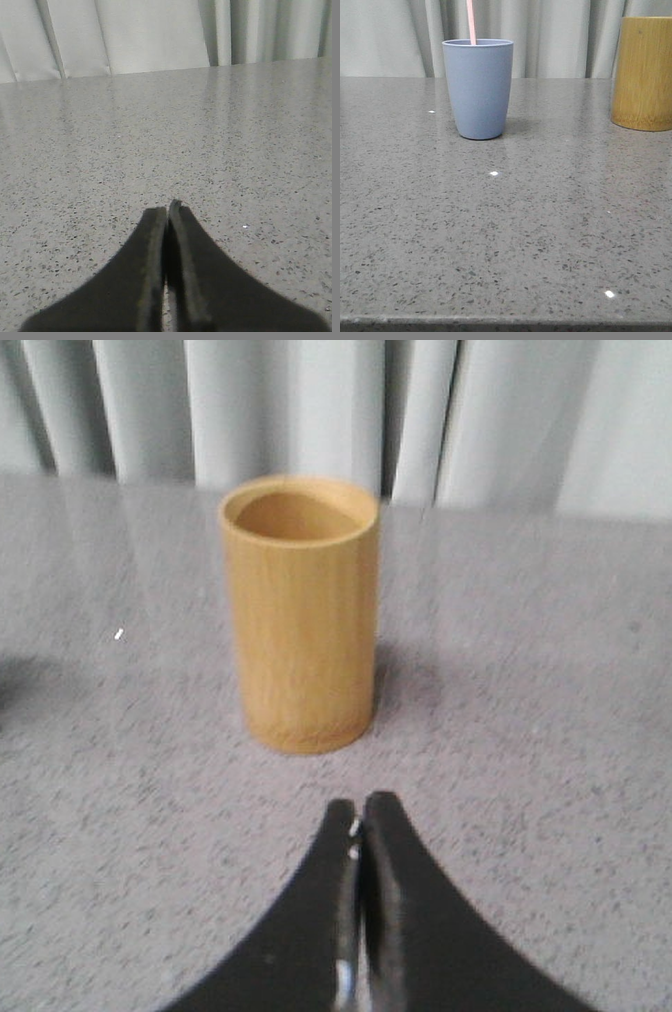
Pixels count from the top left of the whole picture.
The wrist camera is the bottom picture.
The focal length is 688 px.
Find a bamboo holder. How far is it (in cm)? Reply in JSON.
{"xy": [303, 608], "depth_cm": 32.8}
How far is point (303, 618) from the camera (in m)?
0.331
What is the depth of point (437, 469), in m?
0.660
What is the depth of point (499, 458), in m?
0.644
